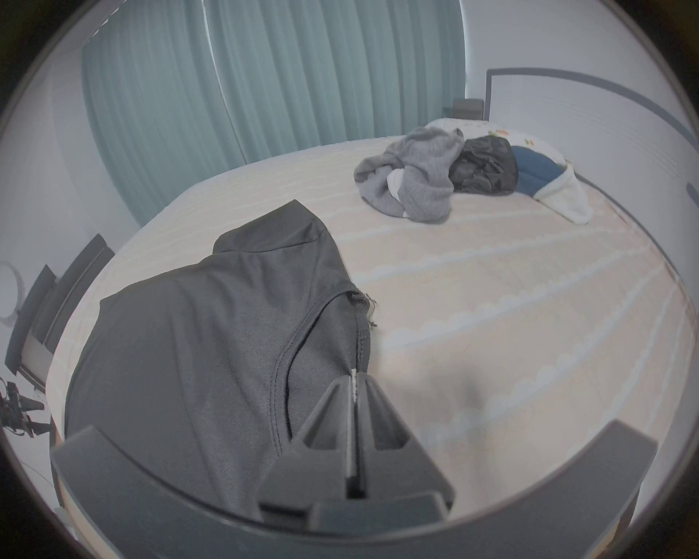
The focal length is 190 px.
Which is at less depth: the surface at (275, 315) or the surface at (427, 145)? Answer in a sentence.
Between the surface at (275, 315) and the surface at (427, 145), the lens is nearest to the surface at (275, 315).
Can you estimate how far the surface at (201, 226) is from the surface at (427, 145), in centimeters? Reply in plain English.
Straight-line distance, the surface at (427, 145) to the surface at (201, 226): 51.9 centimeters.
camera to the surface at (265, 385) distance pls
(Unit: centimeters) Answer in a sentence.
From the lens, the surface at (265, 385) is about 12.4 centimeters away.
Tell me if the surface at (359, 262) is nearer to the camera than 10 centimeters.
No
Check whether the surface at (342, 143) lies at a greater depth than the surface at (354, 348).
Yes
